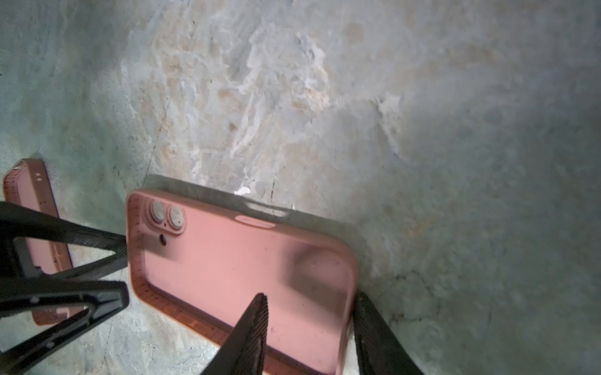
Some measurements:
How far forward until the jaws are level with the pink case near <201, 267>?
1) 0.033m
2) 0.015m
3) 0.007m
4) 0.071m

1

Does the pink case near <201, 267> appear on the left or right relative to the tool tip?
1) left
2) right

1

